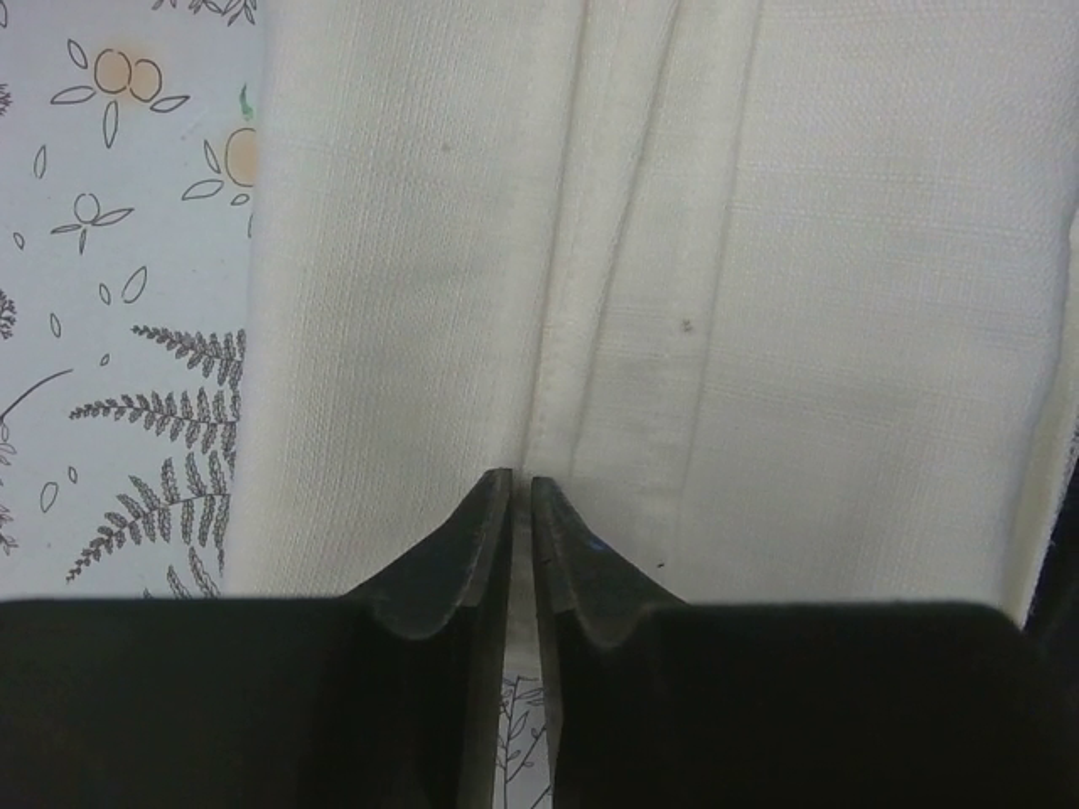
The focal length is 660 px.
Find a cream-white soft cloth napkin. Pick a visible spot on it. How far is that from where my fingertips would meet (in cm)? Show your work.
Where the fingertips would meet: at (520, 490), depth: about 14.9 cm
Cream-white soft cloth napkin: at (717, 265), depth: about 13.8 cm
Forward = object depth - fingertip depth = 13.8 - 14.9 = -1.1 cm
Right of the fingertips: about 4.1 cm
Down from the fingertips: about -4.8 cm
Total distance = sqrt(forward^2 + right^2 + down^2) = sqrt((-1.1)^2 + 4.1^2 + (-4.8)^2) = 6.4 cm
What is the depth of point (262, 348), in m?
0.149
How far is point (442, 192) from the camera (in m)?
0.141
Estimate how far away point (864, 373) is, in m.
0.132
